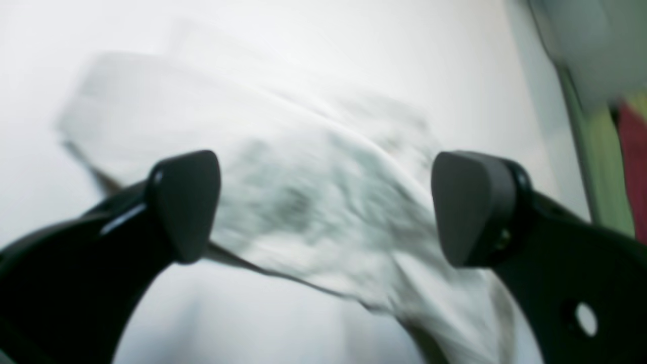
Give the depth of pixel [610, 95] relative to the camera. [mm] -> 477 mm
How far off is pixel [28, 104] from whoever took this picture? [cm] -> 18.1 cm
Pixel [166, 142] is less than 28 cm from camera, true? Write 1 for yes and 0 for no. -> 1
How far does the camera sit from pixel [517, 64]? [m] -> 0.453 m
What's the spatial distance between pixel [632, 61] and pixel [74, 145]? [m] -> 0.751 m
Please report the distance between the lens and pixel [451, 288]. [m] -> 0.266 m
